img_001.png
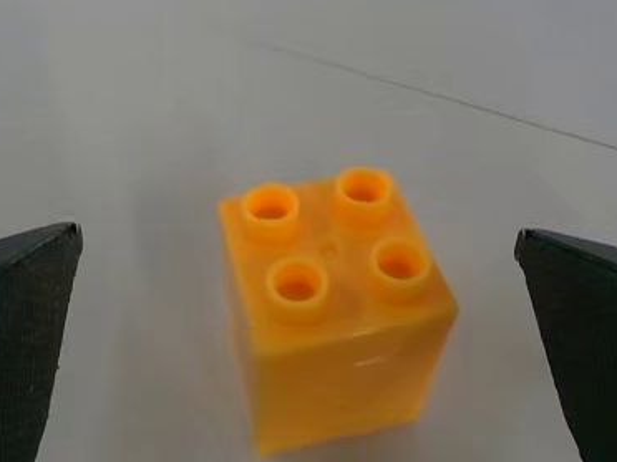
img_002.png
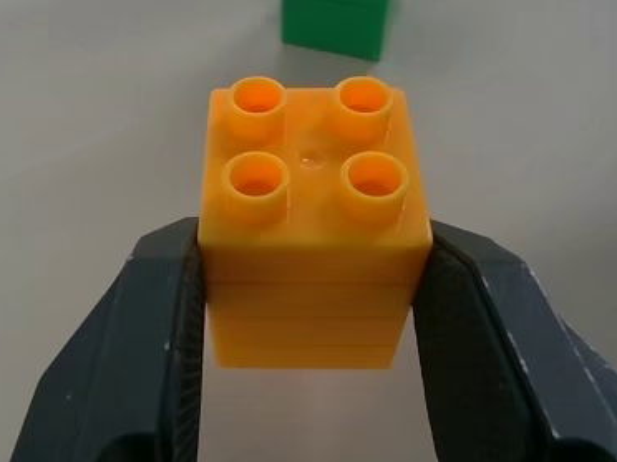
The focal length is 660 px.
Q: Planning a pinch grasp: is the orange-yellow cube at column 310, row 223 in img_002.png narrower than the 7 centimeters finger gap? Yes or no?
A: Yes
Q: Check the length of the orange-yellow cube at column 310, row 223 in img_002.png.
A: Estimated 4.6 centimeters.
